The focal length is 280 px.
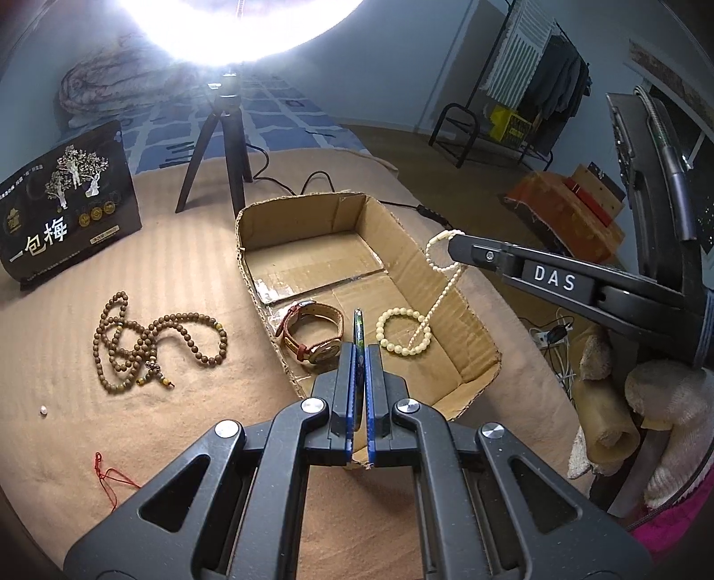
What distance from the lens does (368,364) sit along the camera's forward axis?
4.08 inches

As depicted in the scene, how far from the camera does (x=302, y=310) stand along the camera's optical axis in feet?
0.84

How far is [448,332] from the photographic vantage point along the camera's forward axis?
275mm

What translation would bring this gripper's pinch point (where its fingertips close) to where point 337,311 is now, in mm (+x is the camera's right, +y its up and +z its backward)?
(-18, 6, -128)

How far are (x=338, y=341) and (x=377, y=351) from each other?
12.6 centimetres

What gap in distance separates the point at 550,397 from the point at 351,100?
1.86 metres

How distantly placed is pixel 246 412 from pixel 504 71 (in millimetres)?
2084

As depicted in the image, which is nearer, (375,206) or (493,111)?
(375,206)

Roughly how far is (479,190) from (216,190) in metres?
1.53

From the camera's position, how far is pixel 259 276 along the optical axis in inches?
11.01

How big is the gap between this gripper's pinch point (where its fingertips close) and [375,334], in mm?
146

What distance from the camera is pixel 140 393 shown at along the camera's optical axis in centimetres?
17.2

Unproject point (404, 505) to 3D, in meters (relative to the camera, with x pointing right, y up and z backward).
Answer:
(0.040, -0.192, -0.173)

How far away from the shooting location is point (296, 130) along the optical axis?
0.60 metres

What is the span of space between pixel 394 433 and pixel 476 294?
0.33 meters

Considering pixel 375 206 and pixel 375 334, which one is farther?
pixel 375 206

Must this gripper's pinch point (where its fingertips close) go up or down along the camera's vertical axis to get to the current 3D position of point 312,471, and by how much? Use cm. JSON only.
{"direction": "down", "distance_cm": 11.8}

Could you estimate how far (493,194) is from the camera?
1.52m

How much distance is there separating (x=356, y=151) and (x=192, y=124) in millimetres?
448

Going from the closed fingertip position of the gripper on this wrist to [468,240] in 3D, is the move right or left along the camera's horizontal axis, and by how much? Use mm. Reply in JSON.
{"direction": "right", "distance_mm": 71}

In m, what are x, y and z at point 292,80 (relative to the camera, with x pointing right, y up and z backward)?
(-0.376, 1.165, -1.251)

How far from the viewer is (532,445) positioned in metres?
0.23

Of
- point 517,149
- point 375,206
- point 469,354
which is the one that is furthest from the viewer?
point 517,149

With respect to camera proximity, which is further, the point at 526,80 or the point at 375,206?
the point at 526,80

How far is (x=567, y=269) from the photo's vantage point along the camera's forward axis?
0.07 metres

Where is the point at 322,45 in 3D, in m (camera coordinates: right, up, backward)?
(-0.199, 1.343, -1.131)

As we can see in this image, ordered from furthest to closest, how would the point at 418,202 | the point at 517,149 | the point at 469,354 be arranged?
the point at 517,149, the point at 418,202, the point at 469,354
